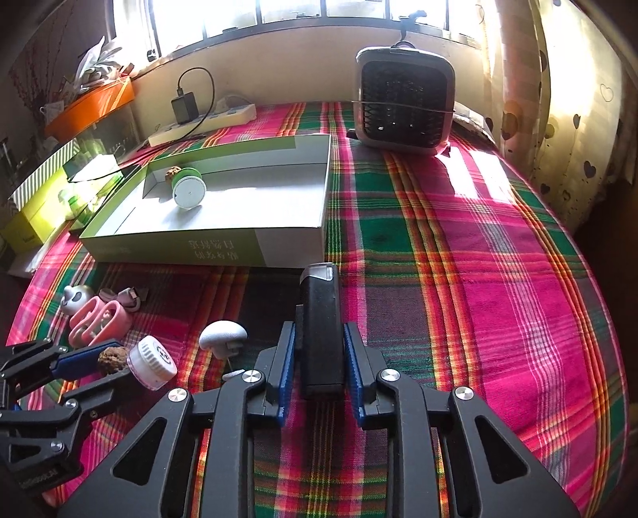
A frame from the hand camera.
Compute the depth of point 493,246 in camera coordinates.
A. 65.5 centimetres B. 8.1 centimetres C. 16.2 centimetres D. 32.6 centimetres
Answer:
C
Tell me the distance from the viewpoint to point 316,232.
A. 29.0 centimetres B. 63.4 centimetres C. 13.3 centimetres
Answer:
C
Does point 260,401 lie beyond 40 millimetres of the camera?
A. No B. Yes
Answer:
B
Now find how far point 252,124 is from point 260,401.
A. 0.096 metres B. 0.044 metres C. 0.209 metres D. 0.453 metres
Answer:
D
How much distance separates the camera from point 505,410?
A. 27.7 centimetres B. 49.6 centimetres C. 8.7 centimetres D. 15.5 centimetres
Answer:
C
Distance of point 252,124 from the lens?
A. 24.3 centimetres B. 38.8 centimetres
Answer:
B
